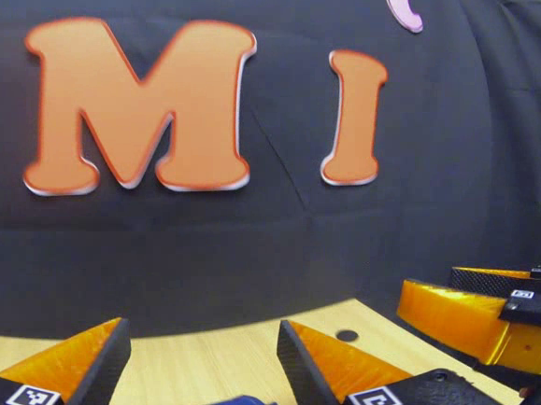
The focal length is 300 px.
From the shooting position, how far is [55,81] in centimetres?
30.1

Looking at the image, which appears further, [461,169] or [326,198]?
[461,169]

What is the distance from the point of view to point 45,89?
299mm

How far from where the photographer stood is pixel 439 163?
71.7cm

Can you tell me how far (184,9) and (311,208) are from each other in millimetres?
443

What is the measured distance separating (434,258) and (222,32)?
2.913 feet

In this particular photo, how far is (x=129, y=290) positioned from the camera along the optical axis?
0.47 m

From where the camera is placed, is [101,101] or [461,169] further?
[461,169]

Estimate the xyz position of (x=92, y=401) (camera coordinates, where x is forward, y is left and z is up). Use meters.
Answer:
(0.064, 0.053, -0.076)

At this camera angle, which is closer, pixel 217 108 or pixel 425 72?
pixel 217 108

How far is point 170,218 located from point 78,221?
15.0 cm

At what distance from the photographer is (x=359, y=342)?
54.6 centimetres

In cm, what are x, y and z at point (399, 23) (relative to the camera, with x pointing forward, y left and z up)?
(51.4, -31.9, 44.1)

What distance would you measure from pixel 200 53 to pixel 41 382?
443 millimetres

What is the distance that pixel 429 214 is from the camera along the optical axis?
76.5 centimetres

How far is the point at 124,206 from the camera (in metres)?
0.42

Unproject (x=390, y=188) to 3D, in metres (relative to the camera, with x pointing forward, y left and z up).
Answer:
(0.645, -0.275, 0.033)

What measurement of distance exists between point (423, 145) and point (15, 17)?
0.86 m

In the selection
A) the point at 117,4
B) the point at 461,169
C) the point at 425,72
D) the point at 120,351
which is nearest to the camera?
the point at 120,351

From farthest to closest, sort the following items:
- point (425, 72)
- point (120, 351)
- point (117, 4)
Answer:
point (425, 72) → point (117, 4) → point (120, 351)

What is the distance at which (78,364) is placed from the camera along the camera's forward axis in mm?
76

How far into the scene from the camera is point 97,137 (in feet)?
1.18

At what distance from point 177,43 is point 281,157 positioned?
26.4 centimetres
